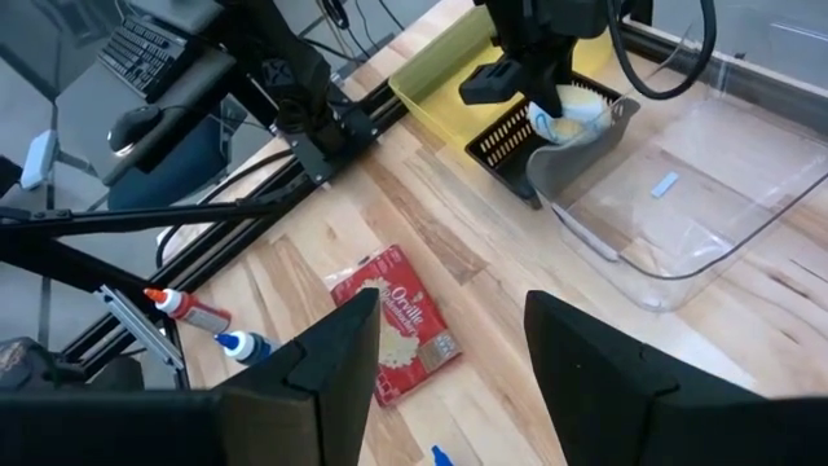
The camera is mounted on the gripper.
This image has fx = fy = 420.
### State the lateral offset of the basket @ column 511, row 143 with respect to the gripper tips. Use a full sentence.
The left-right offset of the basket @ column 511, row 143 with respect to the end effector is 10.7 cm right.

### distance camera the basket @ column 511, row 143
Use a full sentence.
The distance between the lens and the basket @ column 511, row 143 is 51.6 cm.

